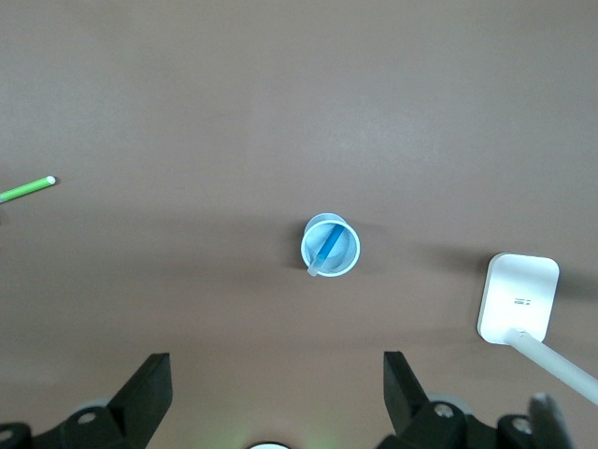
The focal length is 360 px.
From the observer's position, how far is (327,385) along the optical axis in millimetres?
695

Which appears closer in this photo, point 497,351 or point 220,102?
point 220,102

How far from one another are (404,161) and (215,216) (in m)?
0.347

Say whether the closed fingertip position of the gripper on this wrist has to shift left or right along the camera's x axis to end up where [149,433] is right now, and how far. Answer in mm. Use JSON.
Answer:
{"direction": "left", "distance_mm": 43}

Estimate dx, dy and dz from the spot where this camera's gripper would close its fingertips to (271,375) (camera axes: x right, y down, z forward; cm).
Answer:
(-4.7, 22.8, 53.0)

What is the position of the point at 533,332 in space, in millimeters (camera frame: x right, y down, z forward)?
(420, 193, 649)

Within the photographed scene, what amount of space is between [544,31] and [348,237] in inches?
18.42

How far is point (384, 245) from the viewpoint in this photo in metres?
0.652

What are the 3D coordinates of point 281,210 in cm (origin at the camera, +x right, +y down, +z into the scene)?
(-3.5, -2.9, 64.6)

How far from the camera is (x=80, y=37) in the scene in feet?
1.998

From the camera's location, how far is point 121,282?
2.202ft

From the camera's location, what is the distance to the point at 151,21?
1.979ft

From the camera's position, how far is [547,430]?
0.093m

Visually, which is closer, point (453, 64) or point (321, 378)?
point (453, 64)

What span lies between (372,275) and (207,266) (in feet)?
0.989

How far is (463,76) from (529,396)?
1.997 feet

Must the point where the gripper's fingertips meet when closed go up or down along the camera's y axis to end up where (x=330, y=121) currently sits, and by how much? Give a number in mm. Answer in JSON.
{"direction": "up", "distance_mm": 240}

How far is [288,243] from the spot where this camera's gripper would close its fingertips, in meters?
0.492

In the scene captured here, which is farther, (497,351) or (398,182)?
(497,351)

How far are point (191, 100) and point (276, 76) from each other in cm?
15.2

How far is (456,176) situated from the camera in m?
0.631

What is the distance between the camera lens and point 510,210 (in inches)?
25.09

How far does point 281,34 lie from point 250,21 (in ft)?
0.182

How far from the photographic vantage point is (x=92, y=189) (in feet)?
2.121

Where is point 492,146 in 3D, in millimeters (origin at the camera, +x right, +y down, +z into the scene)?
(332, -138, 622)
